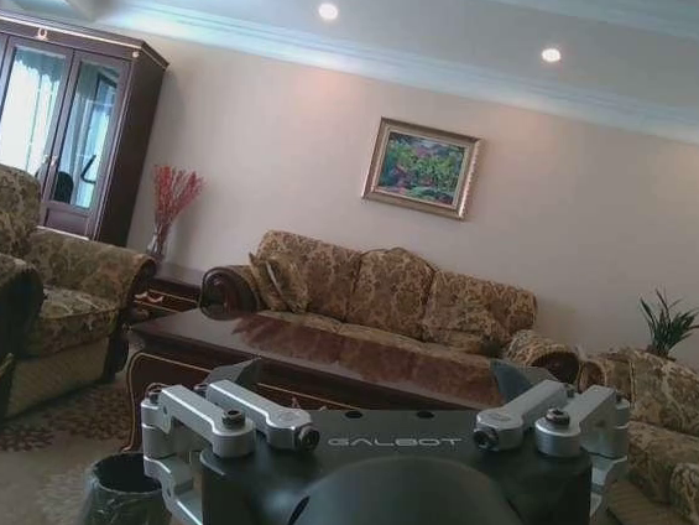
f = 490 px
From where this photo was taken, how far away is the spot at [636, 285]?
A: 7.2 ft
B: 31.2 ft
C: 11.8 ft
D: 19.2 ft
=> C: 11.8 ft
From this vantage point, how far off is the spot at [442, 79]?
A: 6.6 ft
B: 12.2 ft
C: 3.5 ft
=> B: 12.2 ft
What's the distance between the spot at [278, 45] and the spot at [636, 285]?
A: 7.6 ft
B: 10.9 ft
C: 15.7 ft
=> B: 10.9 ft
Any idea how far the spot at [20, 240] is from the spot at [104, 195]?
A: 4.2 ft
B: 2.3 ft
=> A: 4.2 ft
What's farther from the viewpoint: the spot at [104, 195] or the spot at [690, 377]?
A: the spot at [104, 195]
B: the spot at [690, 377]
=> A: the spot at [104, 195]
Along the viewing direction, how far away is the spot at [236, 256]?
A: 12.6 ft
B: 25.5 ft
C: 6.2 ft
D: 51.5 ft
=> A: 12.6 ft
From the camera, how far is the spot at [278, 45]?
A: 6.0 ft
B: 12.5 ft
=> B: 12.5 ft
